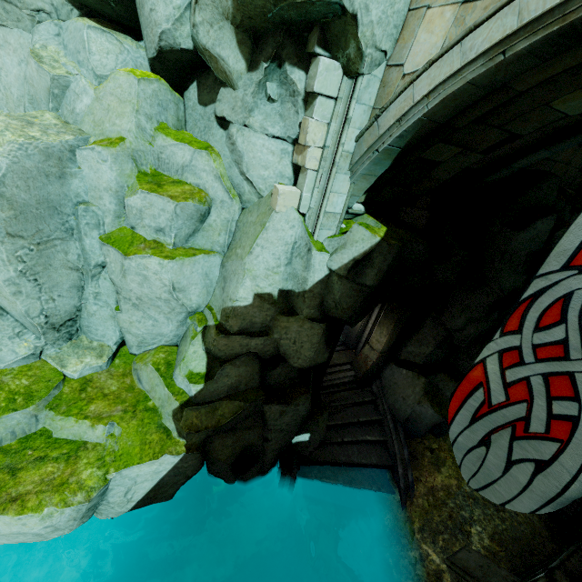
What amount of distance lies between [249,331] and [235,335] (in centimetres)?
34

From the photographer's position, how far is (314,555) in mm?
8141

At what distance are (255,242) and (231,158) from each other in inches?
82.1

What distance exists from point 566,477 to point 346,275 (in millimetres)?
4280

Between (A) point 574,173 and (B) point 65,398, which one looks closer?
(B) point 65,398

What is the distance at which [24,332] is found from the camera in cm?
673

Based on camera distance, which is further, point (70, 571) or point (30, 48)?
point (70, 571)

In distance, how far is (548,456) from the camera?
3170mm

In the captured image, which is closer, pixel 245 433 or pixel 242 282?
pixel 242 282

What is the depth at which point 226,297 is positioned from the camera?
22.5 ft

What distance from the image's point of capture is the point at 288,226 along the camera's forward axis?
6195 mm

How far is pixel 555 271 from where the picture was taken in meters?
2.94

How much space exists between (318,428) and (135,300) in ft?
20.8

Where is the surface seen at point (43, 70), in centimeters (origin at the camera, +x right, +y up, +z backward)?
(-539, 479, -632)

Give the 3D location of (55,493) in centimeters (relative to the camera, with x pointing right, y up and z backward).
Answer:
(-456, -391, -562)

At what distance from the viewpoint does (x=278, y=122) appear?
5828 millimetres

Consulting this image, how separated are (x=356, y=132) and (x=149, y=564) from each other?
36.3 ft

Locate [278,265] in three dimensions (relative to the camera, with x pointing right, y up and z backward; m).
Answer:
(-0.28, 0.57, -6.60)

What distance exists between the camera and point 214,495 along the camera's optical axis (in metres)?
8.86

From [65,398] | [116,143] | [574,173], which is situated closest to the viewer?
[116,143]

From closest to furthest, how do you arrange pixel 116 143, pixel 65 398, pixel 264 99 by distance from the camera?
pixel 264 99 < pixel 116 143 < pixel 65 398

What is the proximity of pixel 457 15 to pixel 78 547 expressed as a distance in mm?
12983

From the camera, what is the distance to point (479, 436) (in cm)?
393
